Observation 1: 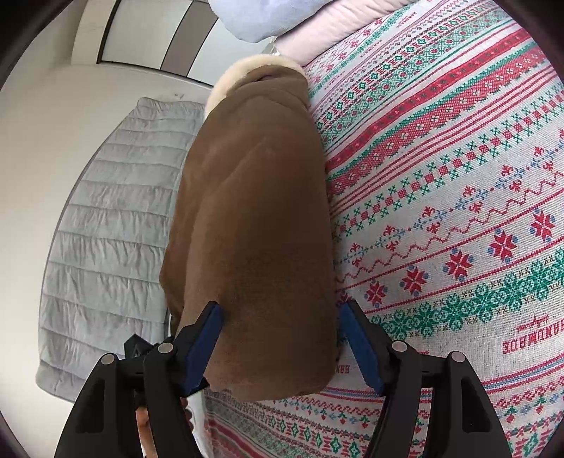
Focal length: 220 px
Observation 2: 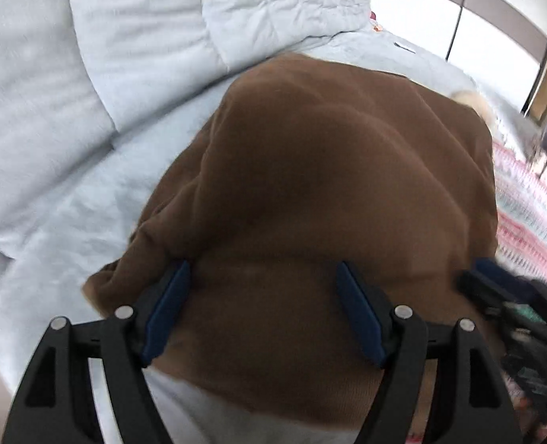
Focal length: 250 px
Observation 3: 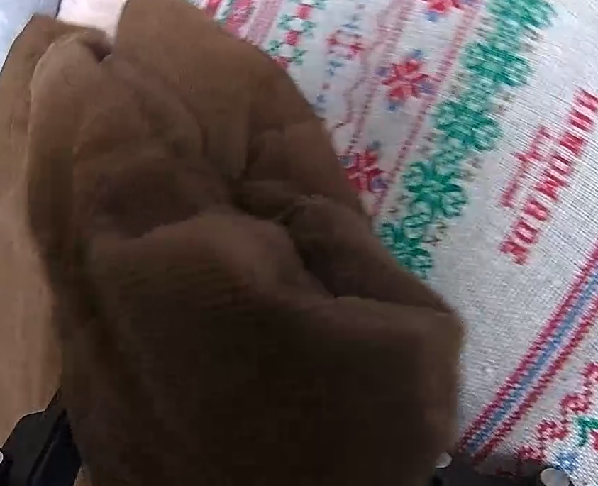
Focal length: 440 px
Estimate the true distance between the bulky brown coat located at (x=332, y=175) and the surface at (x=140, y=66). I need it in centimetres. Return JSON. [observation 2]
{"answer_cm": 22.0}
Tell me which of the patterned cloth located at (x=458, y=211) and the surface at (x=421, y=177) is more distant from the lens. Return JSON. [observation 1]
{"answer": "surface at (x=421, y=177)"}
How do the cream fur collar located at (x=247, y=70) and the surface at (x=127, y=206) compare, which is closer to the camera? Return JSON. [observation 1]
{"answer": "cream fur collar located at (x=247, y=70)"}
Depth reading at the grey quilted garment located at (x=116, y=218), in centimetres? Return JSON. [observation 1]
{"answer_cm": 71.0}
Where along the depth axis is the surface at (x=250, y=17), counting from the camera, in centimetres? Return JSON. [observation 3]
{"answer_cm": 15.0}
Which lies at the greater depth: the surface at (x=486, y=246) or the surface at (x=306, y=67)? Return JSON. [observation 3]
{"answer": "surface at (x=306, y=67)"}
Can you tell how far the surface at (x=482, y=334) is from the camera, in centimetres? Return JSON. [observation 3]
{"answer_cm": 8.2}
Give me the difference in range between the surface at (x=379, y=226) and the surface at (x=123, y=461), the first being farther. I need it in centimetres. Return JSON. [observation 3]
{"answer_cm": 2.9}
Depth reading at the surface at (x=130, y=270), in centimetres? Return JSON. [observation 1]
{"answer_cm": 66.7}
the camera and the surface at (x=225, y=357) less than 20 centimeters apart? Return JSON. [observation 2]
{"answer": true}
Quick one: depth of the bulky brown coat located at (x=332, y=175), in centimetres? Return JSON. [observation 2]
{"answer_cm": 10.9}
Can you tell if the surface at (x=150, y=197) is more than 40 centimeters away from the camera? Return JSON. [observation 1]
{"answer": true}
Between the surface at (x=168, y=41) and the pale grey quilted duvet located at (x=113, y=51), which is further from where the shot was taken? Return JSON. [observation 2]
{"answer": "surface at (x=168, y=41)"}
